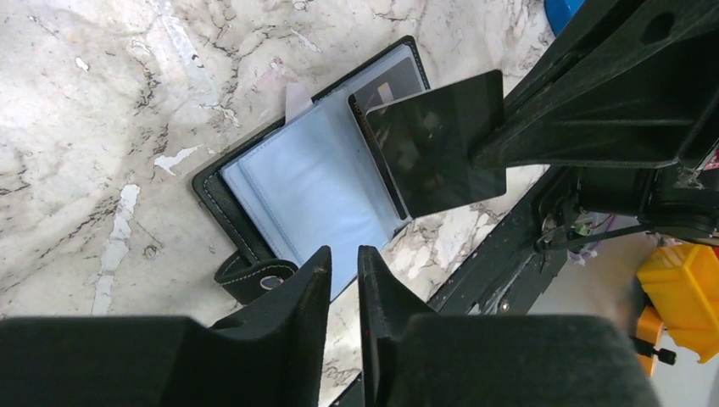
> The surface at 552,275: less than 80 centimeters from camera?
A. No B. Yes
B. Yes
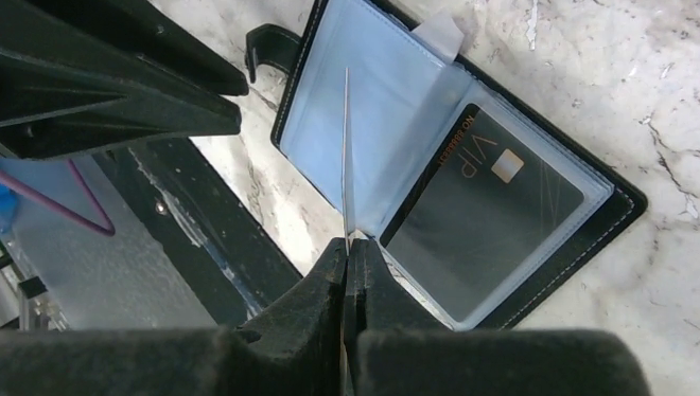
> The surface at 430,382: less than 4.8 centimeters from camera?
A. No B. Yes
B. Yes
